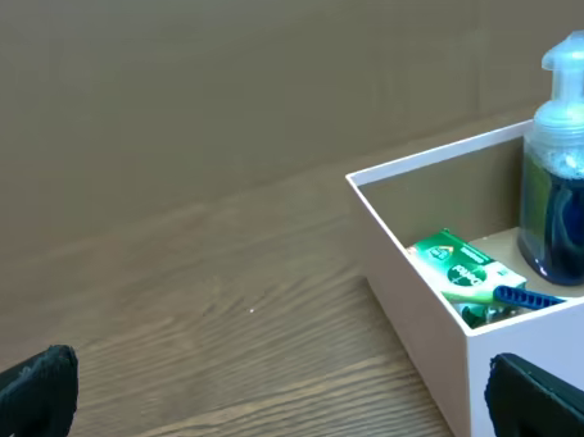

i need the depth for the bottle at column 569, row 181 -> Relative to the camera, the bottle at column 569, row 181 sits at a depth of 27.3 cm.
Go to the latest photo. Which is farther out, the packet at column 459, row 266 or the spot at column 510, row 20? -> Depth comparison of the packet at column 459, row 266 and the spot at column 510, row 20: the farther is the spot at column 510, row 20.
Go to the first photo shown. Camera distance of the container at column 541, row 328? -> The container at column 541, row 328 sits 17.7 cm from the camera.
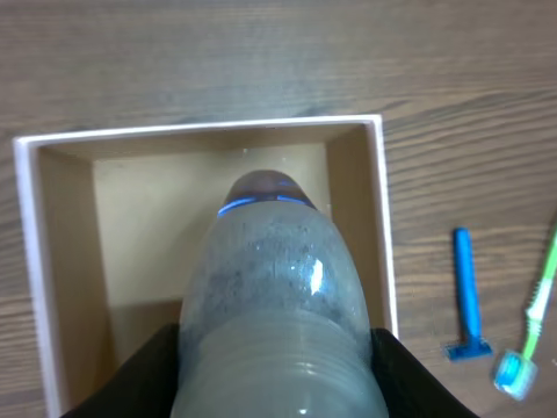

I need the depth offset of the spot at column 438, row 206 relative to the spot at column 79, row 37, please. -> The front-to-back separation from the spot at column 79, row 37 back to the spot at column 438, row 206 is 4.8 cm.
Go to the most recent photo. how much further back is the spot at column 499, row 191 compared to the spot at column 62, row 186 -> Depth-wise, the spot at column 499, row 191 exceeds the spot at column 62, row 186 by 11.3 cm.
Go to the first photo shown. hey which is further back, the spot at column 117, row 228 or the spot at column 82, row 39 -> Between the spot at column 117, row 228 and the spot at column 82, row 39, the greater distance from the camera belongs to the spot at column 117, row 228.
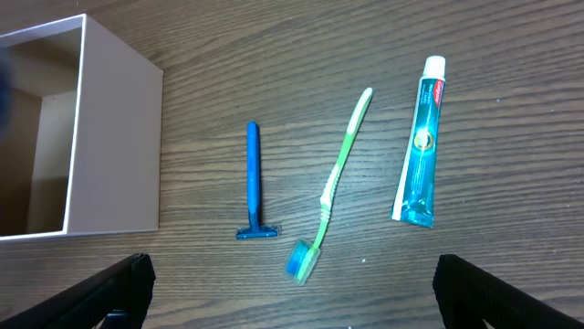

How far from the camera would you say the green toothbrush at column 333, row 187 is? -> Relative to the camera, the green toothbrush at column 333, row 187 sits at a depth of 26.7 cm.
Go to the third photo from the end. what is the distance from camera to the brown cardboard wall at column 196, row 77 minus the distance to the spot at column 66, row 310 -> The depth of the brown cardboard wall at column 196, row 77 minus the depth of the spot at column 66, row 310 comes out to 8.3 cm.
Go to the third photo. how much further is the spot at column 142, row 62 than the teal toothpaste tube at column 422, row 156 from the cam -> Subtracting the depth of the teal toothpaste tube at column 422, row 156 from that of the spot at column 142, row 62 gives 7.1 cm.
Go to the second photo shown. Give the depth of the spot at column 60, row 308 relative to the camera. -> The camera sees the spot at column 60, row 308 at a depth of 20.3 cm.
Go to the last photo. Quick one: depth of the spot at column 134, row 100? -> The camera sees the spot at column 134, row 100 at a depth of 29.7 cm.
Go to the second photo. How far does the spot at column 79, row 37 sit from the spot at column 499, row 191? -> Straight-line distance, the spot at column 499, row 191 to the spot at column 79, row 37: 36.8 cm.
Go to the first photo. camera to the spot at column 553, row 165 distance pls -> The estimated depth of the spot at column 553, row 165 from the camera is 28.0 cm.
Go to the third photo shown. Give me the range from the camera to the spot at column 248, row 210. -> The range from the camera to the spot at column 248, row 210 is 27.5 cm.
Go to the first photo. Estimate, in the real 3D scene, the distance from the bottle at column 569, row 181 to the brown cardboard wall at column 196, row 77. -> From the bottle at column 569, row 181 to the brown cardboard wall at column 196, row 77 it is 43.3 cm.
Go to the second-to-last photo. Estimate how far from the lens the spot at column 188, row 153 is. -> The range from the camera to the spot at column 188, row 153 is 29.2 cm.
